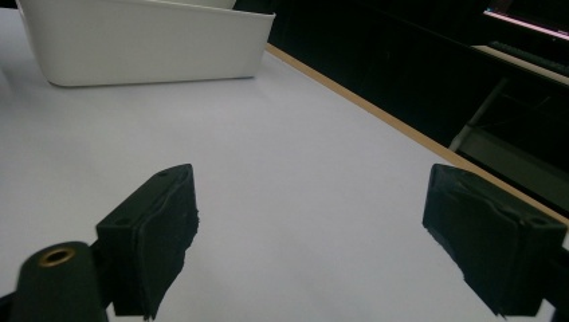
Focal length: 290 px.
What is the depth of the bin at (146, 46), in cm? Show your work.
Real size ~ 25.9 cm
Edge pixels: (30, 43), (265, 43)
Size in the image = 265 - 30 = 235 px
Distance = focal length * real size / size in the image = 290 * 25.9 / 235 = 32.0 cm
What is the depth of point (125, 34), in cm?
29.5
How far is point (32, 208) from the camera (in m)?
0.185
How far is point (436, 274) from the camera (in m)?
0.236
